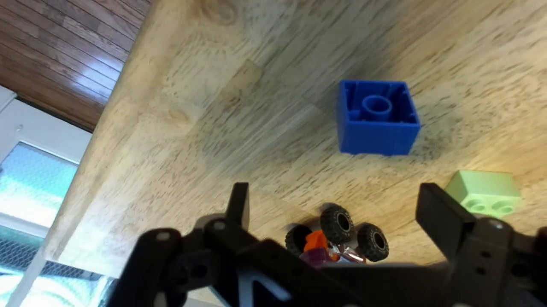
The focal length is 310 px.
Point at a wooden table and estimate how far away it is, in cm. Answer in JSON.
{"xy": [260, 144], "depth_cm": 19.4}
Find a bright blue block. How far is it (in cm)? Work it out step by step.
Location: (375, 138)
Edge pixels: (377, 154), (379, 81)
Span in pixels = sqrt((379 - 377)^2 + (154 - 81)^2) = 73 px
Actual span: about 3.5 cm
Distance from the camera = focal length * actual span / span in pixels = 310 * 3.5 / 73 = 14.9 cm
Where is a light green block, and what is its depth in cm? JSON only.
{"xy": [487, 192], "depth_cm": 18.8}
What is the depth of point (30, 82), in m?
1.382
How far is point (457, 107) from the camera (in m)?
0.163
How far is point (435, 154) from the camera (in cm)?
19.0
